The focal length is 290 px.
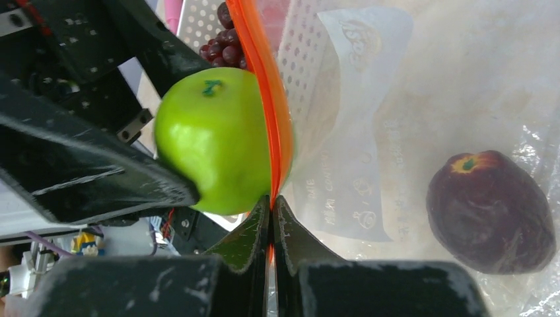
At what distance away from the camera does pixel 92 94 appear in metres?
0.172

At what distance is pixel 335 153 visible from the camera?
13.05 inches

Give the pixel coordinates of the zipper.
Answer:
(267,105)

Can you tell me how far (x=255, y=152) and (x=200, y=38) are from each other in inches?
14.50

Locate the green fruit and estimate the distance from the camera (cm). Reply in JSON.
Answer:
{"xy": [211, 142], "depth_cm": 12.5}

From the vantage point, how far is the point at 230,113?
129 mm

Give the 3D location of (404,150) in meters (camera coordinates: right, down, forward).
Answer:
(0.123, -0.010, 0.283)

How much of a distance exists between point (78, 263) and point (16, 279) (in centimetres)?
147.3

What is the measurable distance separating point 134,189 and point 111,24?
115 mm

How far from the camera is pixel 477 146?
0.244m

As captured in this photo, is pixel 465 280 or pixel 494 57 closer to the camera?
pixel 465 280

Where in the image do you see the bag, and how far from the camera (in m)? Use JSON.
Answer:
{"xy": [409, 86], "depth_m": 0.281}

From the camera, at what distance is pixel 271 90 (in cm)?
12.3

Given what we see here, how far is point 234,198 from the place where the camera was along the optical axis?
0.136 m

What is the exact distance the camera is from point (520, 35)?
22.8 centimetres

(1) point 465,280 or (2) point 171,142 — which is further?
(2) point 171,142

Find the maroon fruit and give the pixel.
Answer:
[490, 211]

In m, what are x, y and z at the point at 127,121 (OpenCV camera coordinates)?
(-0.106, -0.027, 0.196)

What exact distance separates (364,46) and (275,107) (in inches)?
9.21

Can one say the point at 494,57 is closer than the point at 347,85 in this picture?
Yes

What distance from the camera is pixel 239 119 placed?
0.129 metres
